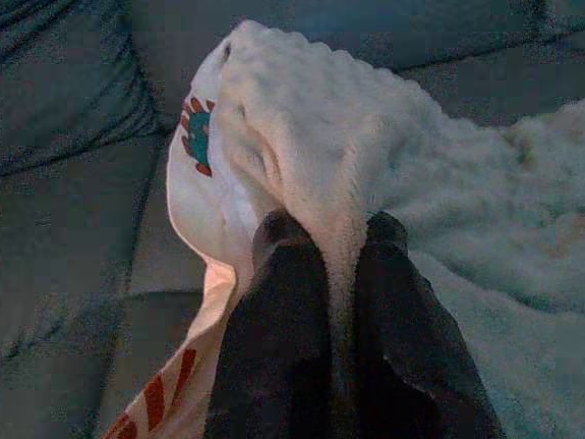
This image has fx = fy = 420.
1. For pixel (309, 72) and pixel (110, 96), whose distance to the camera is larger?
pixel (110, 96)
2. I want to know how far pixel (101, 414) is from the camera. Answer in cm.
around 25.9 centimetres
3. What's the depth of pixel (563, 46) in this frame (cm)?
around 49.0 centimetres
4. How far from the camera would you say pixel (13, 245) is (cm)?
around 40.1 centimetres
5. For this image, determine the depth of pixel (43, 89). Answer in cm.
around 49.0 centimetres
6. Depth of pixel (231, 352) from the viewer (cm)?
around 6.2 centimetres
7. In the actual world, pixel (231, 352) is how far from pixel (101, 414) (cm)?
around 24.7 centimetres
